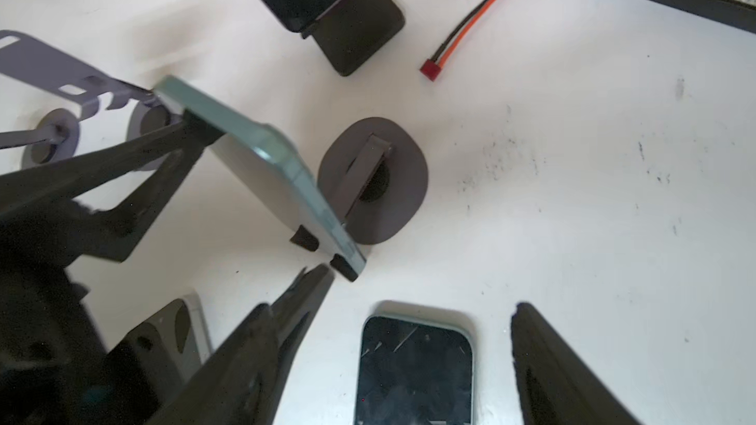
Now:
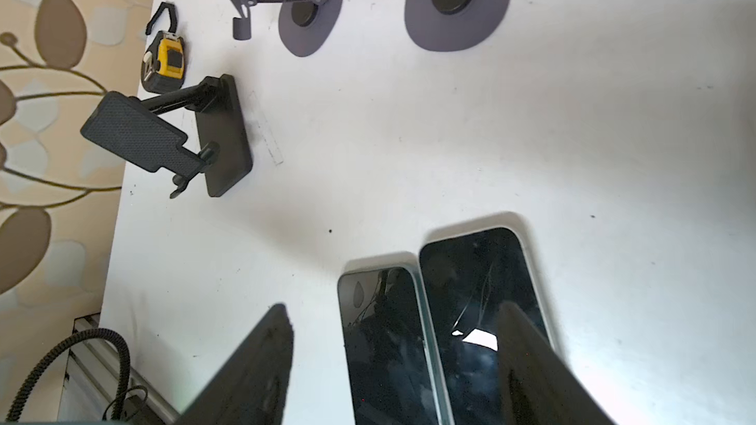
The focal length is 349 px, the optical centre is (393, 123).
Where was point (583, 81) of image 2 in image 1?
[231, 178]
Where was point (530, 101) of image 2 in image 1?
[203, 198]
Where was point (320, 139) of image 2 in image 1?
hidden
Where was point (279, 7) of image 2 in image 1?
[22, 149]
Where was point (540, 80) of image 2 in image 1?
[208, 181]
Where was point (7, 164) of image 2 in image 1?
out of view
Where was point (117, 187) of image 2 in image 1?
out of view
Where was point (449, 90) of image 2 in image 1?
hidden
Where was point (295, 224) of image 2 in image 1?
hidden
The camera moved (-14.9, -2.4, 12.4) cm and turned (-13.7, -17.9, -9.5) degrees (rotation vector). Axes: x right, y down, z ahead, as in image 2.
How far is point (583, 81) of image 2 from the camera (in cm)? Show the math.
In image 1: (231, 178)
Lens distortion: small
Without the rotation = (231, 178) rotated by (13.7, 17.9, 9.5) degrees = (351, 76)
Shift in x = 351 - 583 = -232 px
Pixels from centre = 351 - 393 = -42 px
Depth = (focal length * move right - pixels from centre * move ahead) / shift = (349 * (-14.9) - (-42) * 12.4) / (-232) = (-5200.1 - (-520.8)) / (-232) = -4679.3 / (-232) = 20.2 cm
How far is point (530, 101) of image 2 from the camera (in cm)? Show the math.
In image 1: (203, 198)
Lens distortion: small
Without the rotation = (203, 198) rotated by (13.7, 17.9, 9.5) degrees = (327, 90)
Shift in x = 327 - 530 = -203 px
Pixels from centre = 327 - 393 = -66 px
Depth = (focal length * move right - pixels from centre * move ahead) / shift = (349 * (-14.9) - (-66) * 12.4) / (-203) = (-5200.1 - (-818.4)) / (-203) = -4381.7 / (-203) = 21.6 cm
